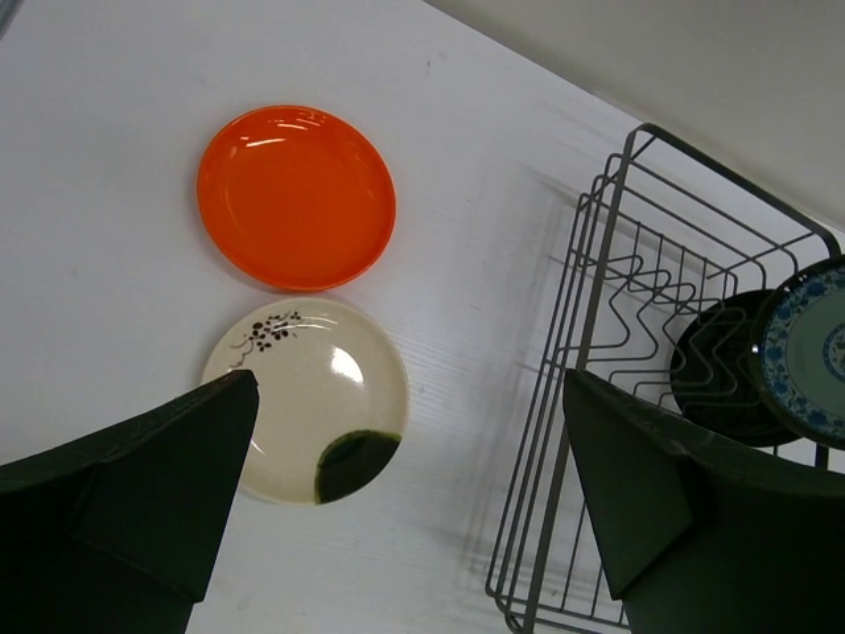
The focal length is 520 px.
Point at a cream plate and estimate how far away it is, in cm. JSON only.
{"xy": [330, 370], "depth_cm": 39.8}
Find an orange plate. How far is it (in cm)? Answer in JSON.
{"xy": [295, 190], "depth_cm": 41.1}
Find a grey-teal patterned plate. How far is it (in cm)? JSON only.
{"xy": [799, 329], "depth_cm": 42.2}
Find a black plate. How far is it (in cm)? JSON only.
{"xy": [714, 392], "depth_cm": 47.5}
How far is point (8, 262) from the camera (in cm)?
33.7
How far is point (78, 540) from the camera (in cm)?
7.6
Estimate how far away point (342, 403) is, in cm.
39.7
